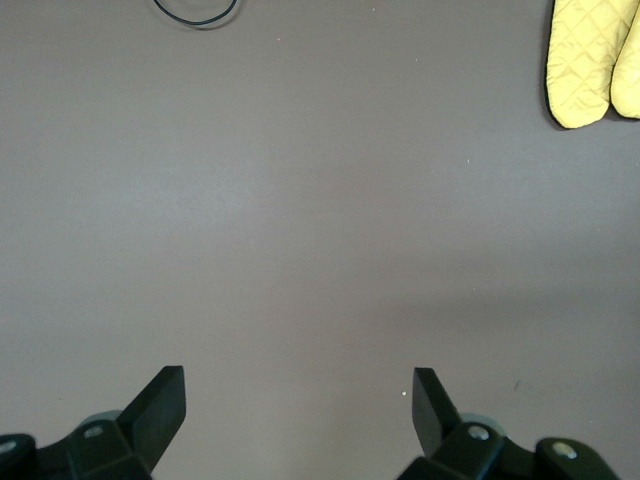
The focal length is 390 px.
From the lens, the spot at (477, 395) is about 642mm away.
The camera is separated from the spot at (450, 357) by 638mm.
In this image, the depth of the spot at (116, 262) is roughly 630mm.
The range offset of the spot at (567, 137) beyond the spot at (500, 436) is 513mm.
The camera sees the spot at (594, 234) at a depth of 625mm.
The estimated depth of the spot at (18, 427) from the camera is 647mm.
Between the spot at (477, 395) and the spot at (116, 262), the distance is 635mm.
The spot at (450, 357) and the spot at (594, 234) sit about 308mm from each other.
